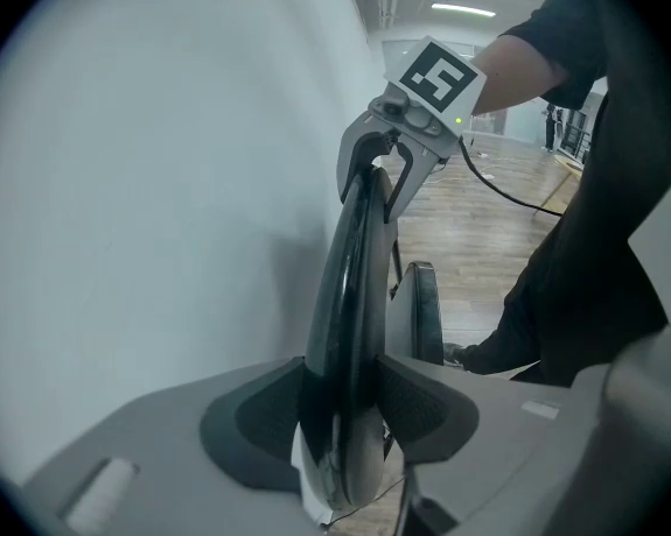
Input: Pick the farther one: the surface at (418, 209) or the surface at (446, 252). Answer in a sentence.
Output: The surface at (418, 209) is the more distant one.
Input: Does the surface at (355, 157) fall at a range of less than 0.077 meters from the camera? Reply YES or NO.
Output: NO
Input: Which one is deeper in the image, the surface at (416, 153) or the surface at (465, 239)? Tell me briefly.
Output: The surface at (465, 239), by depth.
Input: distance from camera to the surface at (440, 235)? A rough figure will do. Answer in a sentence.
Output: It's about 1.3 meters away.
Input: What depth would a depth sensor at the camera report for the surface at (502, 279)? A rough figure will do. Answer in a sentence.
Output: It's roughly 1.0 meters from the lens.
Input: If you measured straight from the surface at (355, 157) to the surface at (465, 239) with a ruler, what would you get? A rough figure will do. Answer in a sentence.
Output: I'd say 1.5 meters.
